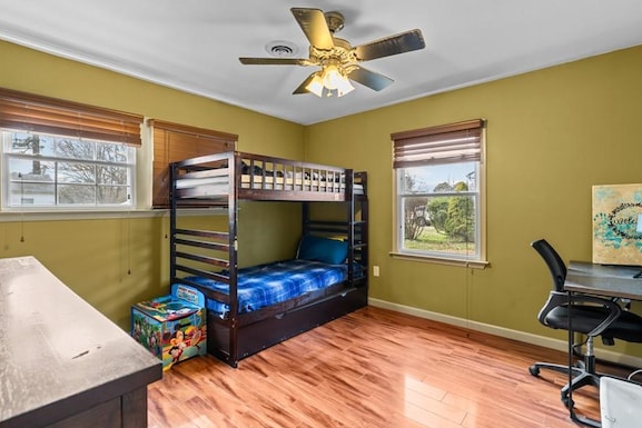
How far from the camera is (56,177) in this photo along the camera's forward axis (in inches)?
101

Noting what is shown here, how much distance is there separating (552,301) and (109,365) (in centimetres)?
262

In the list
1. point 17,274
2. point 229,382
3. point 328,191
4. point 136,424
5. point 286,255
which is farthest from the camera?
point 286,255

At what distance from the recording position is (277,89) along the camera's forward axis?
10.8ft

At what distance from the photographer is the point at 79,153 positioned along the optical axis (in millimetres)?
2668

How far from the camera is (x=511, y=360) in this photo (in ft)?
8.59

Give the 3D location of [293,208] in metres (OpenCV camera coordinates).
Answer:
(-0.39, -0.08, 4.49)

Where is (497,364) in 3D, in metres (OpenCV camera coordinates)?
(1.43, 1.21, 2.57)

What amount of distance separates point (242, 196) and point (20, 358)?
197cm

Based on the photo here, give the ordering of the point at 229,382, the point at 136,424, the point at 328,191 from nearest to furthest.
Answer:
the point at 136,424 < the point at 229,382 < the point at 328,191

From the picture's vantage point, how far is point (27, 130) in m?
2.34

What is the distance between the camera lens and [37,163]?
8.09ft

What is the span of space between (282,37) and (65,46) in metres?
1.66

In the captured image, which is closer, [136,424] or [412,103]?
[136,424]

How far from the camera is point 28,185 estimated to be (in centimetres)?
243

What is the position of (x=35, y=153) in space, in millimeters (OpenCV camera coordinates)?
(-2223, -468, 2441)

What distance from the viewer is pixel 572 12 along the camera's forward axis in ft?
6.61

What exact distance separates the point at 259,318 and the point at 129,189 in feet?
5.64

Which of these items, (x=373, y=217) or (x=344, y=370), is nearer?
(x=344, y=370)

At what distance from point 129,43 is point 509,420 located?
11.9ft

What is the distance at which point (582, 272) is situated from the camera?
7.47 ft

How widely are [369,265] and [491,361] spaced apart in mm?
1696

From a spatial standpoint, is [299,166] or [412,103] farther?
[412,103]
